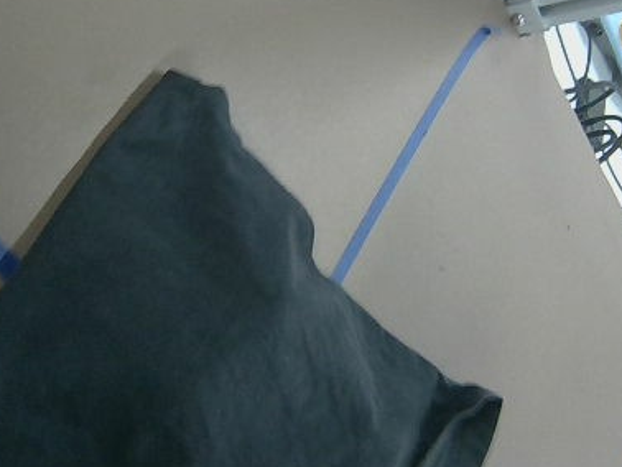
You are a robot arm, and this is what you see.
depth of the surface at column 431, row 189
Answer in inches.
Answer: 19.7 in
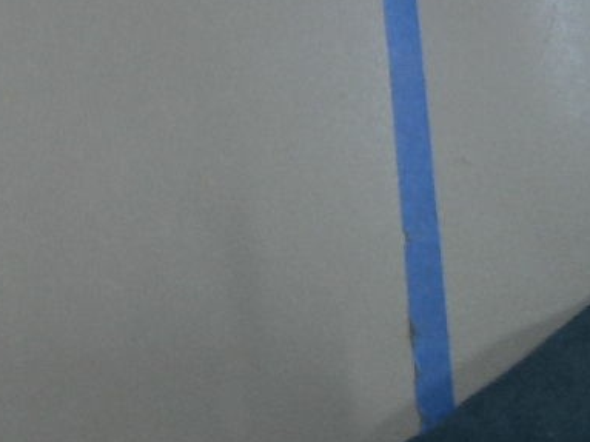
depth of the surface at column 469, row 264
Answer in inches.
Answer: 7.4 in
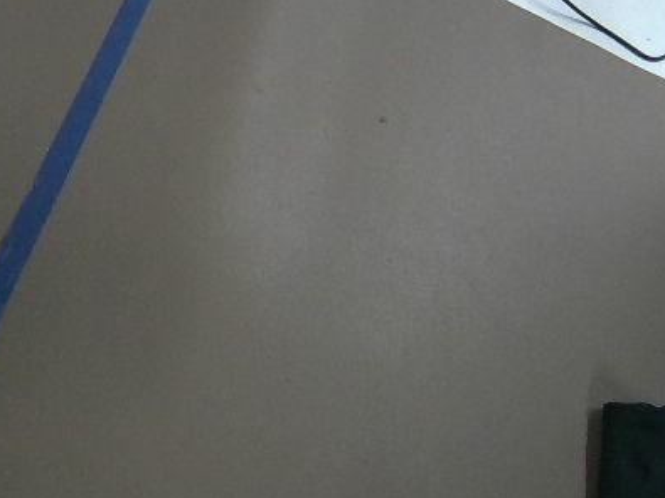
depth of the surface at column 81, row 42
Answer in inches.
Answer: 12.2 in
